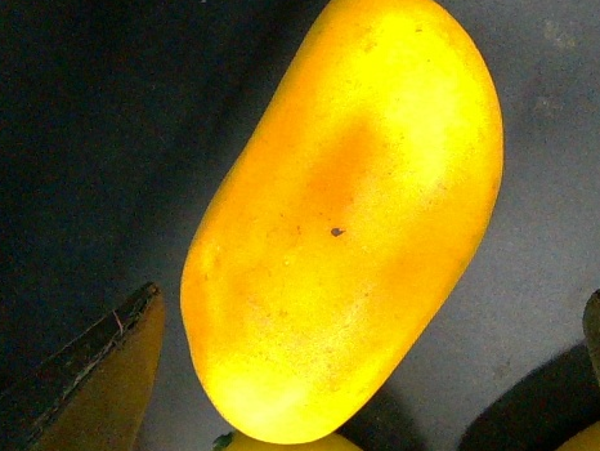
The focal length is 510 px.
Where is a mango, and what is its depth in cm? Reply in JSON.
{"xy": [344, 196], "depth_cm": 10.6}
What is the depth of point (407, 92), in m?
0.104
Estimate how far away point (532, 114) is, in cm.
13.8
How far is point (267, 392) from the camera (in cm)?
11.6
